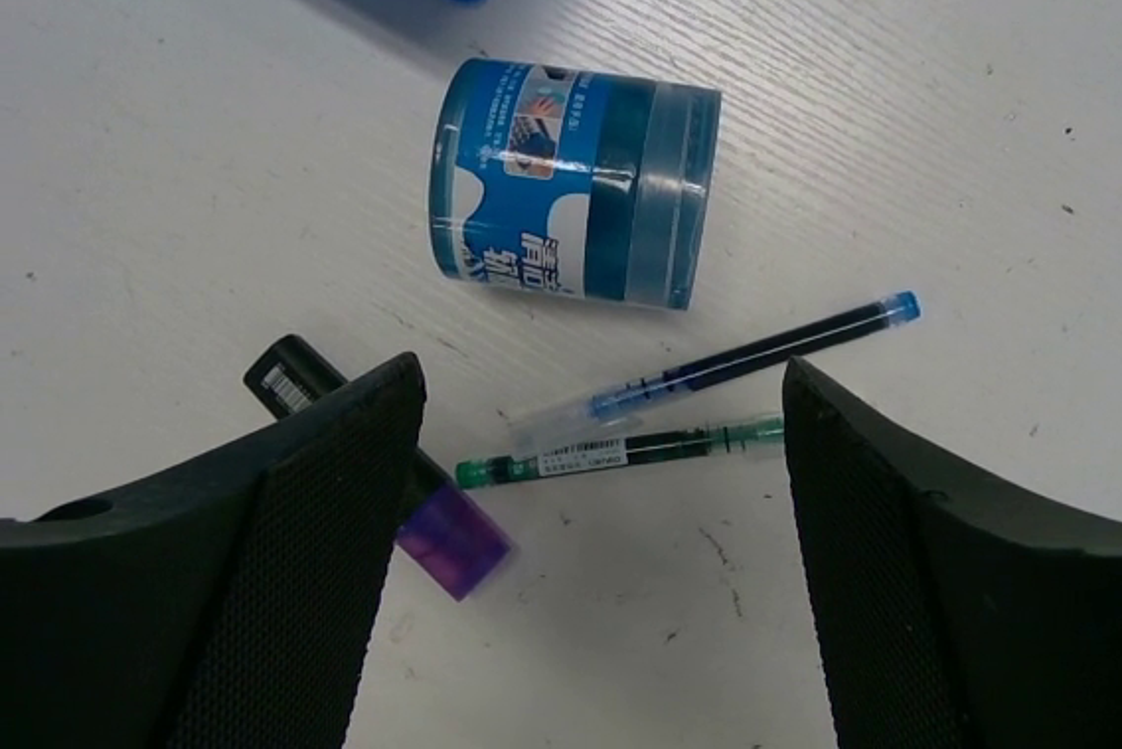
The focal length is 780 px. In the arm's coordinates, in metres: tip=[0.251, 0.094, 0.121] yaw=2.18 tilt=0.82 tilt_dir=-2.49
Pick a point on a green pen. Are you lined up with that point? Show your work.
Green pen: at (731, 437)
Spot straight below the gripper: (630, 314)
Error right in the picture ~ 0.035 m
Error up in the picture ~ -0.040 m
Picture right, in the arm's axes = (cos(yaw), sin(yaw)) = (cos(2.18), sin(2.18)) = (-0.572, 0.820)
Picture up, in the arm's axes = (-sin(yaw), cos(yaw)) = (-0.820, -0.572)
Move = error right * picture right + error up * picture up = 0.035 * (-0.572, 0.820) + (-0.040) * (-0.820, -0.572) = (0.013, 0.052) m
Target = tip + move = (0.251, 0.094) + (0.013, 0.052) = (0.264, 0.146) m
Distance to move = sqrt(0.013**2 + 0.052**2) = 0.054 m
Lined up (within 0.02 m)? 0.054 >= 0.02, so no
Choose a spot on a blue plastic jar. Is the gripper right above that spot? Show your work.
Blue plastic jar: at (567, 174)
Spot straight below the gripper: (630, 314)
Error right in the picture ~ -0.012 m
Error up in the picture ~ 0.041 m
Picture right, in the arm's axes = (cos(yaw), sin(yaw)) = (cos(2.18), sin(2.18)) = (-0.572, 0.820)
Picture up, in the arm's axes = (-sin(yaw), cos(yaw)) = (-0.820, -0.572)
Move = error right * picture right + error up * picture up = -0.012 * (-0.572, 0.820) + 0.041 * (-0.820, -0.572) = (-0.027, -0.033) m
Target = tip + move = (0.251, 0.094) + (-0.027, -0.033) = (0.224, 0.061) m
Distance to move = sqrt((-0.027)**2 + (-0.033)**2) = 0.043 m
Lined up (within 0.02 m)? 0.043 >= 0.02, so no
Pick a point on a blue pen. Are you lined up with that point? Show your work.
Blue pen: at (577, 421)
Spot straight below the gripper: (630, 314)
Error right in the picture ~ -0.017 m
Error up in the picture ~ -0.036 m
Picture right, in the arm's axes = (cos(yaw), sin(yaw)) = (cos(2.18), sin(2.18)) = (-0.572, 0.820)
Picture up, in the arm's axes = (-sin(yaw), cos(yaw)) = (-0.820, -0.572)
Move = error right * picture right + error up * picture up = -0.017 * (-0.572, 0.820) + (-0.036) * (-0.820, -0.572) = (0.039, 0.007) m
Target = tip + move = (0.251, 0.094) + (0.039, 0.007) = (0.290, 0.101) m
Distance to move = sqrt(0.039**2 + 0.007**2) = 0.040 m
Lined up (within 0.02 m)? 0.040 >= 0.02, so no
